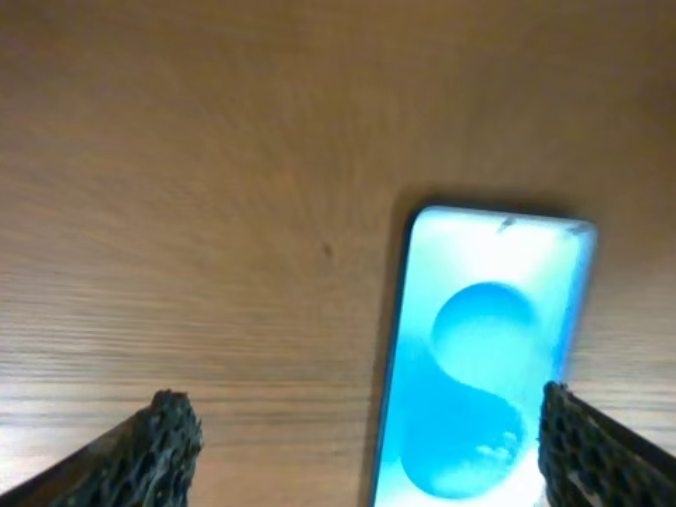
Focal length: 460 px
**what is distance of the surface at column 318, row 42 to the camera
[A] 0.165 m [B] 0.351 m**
[A] 0.165 m

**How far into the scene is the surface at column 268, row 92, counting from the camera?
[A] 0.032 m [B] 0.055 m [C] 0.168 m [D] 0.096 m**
[C] 0.168 m

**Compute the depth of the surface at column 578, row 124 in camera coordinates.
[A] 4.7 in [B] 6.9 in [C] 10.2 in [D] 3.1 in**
[B] 6.9 in

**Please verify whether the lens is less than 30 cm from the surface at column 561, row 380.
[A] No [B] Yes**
[B] Yes

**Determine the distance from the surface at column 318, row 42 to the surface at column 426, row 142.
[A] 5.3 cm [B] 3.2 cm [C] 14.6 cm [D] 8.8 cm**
[A] 5.3 cm

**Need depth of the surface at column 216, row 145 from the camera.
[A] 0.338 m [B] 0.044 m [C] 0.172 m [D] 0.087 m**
[C] 0.172 m

